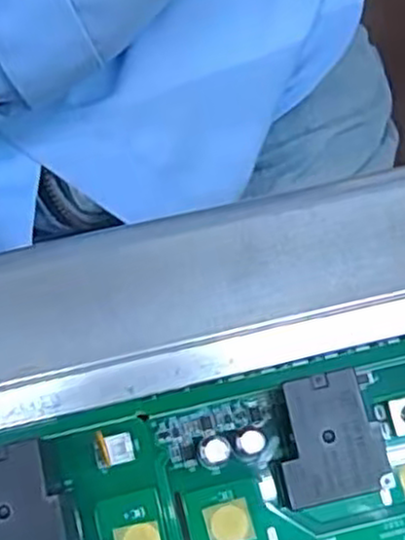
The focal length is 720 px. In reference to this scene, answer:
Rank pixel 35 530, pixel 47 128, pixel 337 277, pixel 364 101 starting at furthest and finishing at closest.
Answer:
pixel 364 101 → pixel 47 128 → pixel 337 277 → pixel 35 530

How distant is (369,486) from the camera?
0.566ft

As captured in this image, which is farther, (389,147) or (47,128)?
(389,147)

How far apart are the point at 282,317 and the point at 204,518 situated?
0.06m

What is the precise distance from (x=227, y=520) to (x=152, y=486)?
22 millimetres

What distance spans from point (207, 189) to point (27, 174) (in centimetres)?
7.8

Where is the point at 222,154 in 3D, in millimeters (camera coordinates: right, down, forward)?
(9, -52, 325)

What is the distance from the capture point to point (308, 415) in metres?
0.18

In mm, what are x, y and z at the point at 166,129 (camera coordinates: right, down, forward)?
(-15, -59, 309)

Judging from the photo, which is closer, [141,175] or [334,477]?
[334,477]

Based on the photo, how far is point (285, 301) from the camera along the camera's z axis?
0.19 metres

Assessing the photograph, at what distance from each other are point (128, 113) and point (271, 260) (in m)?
0.13

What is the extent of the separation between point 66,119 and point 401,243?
158 millimetres

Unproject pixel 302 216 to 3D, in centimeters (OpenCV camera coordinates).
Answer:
(2.8, -1.5, 20.1)

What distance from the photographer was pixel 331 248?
199mm

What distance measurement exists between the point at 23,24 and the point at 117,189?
0.325 feet

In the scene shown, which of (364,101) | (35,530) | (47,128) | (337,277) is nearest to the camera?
(35,530)

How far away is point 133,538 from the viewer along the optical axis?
189mm

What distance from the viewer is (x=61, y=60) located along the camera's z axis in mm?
233

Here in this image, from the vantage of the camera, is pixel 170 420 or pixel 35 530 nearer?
pixel 35 530

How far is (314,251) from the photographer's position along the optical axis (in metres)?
0.20

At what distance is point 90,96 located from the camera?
29.9 cm

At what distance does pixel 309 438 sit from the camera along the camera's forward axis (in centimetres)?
17.6
